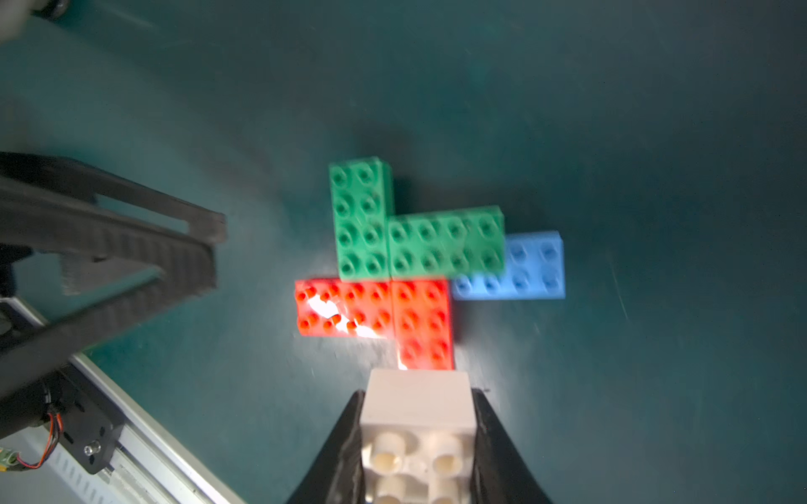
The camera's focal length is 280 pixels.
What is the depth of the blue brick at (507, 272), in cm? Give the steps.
Real span ≈ 3.5 cm
Edge pixels: (507, 235), (508, 299)
Span in pixels = √((508 - 507)² + (299 - 235)²) = 64 px
Depth = focal length · real span / span in pixels = 280 · 3.5 / 64 = 15.3 cm
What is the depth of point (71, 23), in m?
0.27
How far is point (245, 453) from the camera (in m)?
0.25
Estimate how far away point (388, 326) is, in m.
0.17
